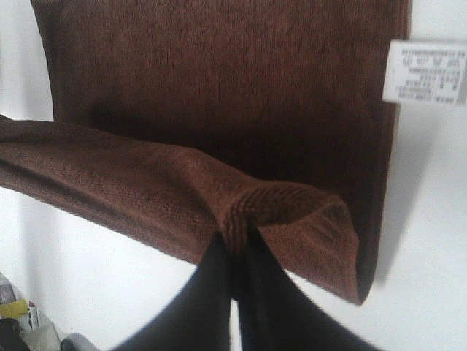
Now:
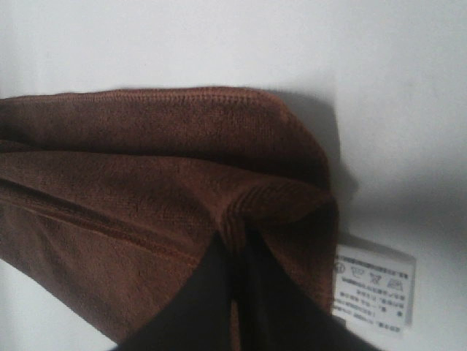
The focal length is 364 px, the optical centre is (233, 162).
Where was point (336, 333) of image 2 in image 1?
on the gripper
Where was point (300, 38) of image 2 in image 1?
out of view
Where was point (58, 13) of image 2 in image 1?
out of view
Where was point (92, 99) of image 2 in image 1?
out of view
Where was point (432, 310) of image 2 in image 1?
out of view
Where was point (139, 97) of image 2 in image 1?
out of view
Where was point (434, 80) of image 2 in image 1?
out of view
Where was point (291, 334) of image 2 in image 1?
on the gripper
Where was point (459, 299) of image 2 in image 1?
out of view
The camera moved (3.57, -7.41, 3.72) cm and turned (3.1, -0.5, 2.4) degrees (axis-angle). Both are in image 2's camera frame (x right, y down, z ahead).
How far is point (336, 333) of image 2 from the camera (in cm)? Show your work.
Same point in image 1: it moves with the camera, so can't triangulate
Depth ≈ 6.5 cm
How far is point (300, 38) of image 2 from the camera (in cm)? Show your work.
Same point in image 1: out of view, so can't triangulate
Depth ≈ 12.0 cm
